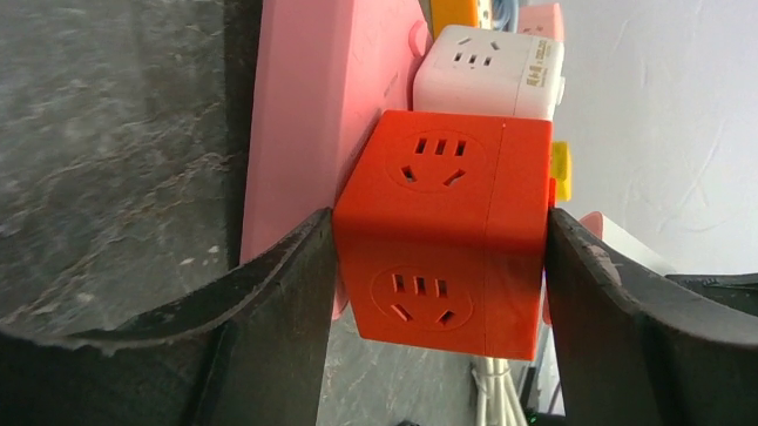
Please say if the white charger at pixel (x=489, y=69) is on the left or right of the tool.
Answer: right
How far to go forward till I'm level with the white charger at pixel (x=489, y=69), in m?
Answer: 0.079 m
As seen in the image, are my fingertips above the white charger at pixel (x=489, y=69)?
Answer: no
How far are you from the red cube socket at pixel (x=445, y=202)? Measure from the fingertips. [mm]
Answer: 13 mm
